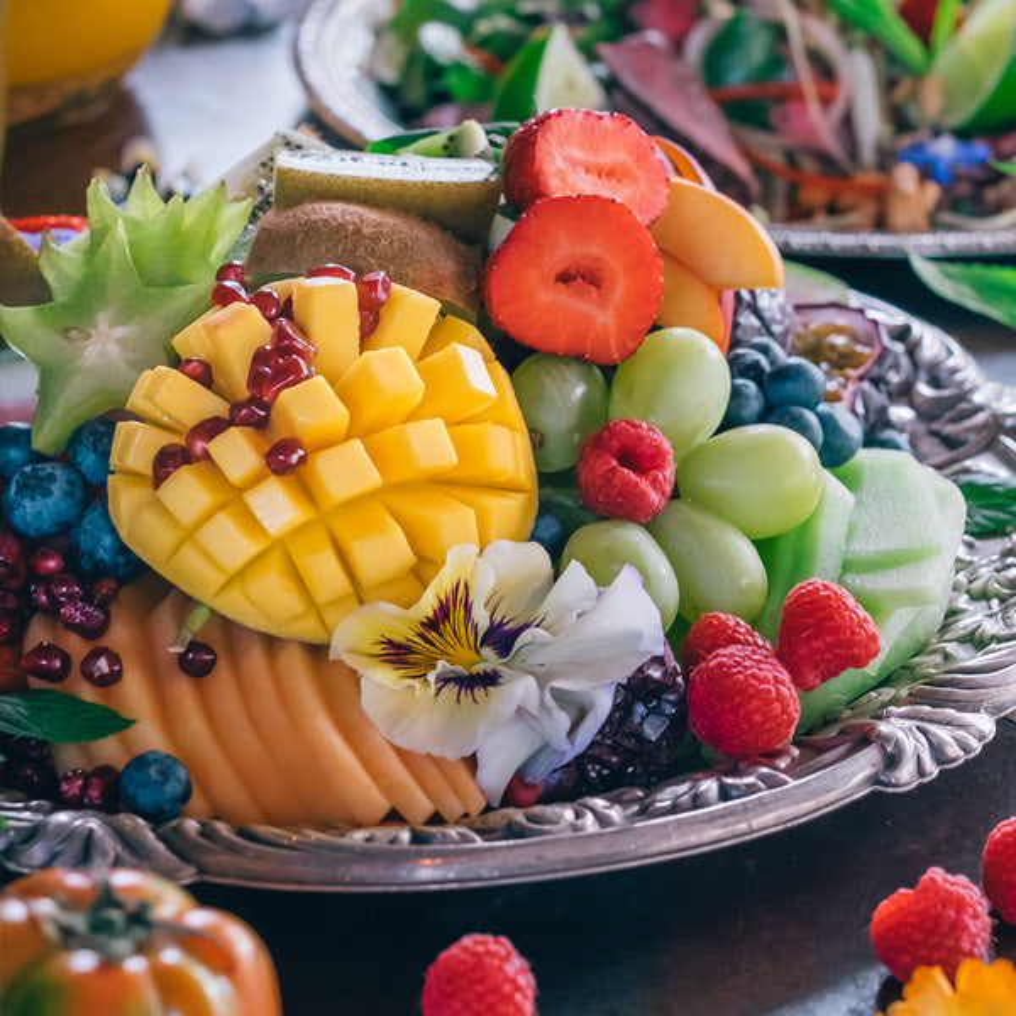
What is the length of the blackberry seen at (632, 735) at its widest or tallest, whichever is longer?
About 0.030 m.

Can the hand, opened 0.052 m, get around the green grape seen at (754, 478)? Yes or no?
Yes.

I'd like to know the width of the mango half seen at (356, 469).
About 0.077 m.

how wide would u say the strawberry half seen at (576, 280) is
About 0.036 m.

